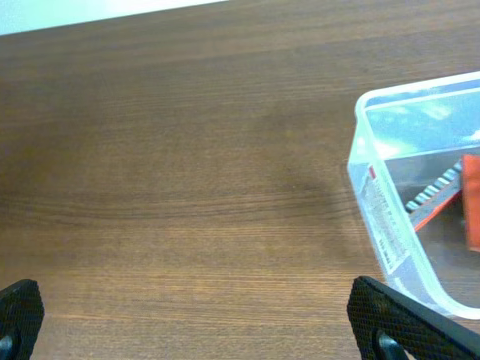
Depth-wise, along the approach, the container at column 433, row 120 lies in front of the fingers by 230 mm.
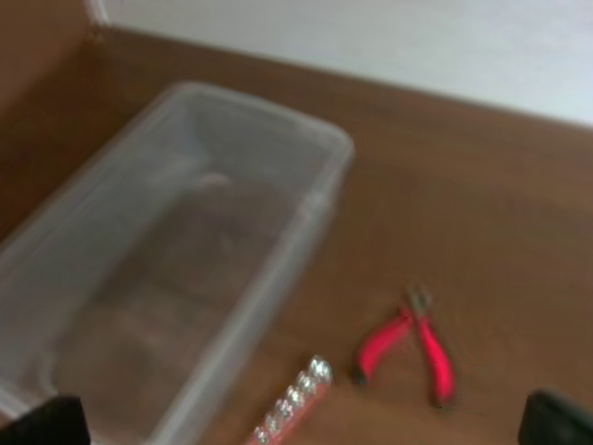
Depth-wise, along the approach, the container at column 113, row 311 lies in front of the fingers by 289 mm.
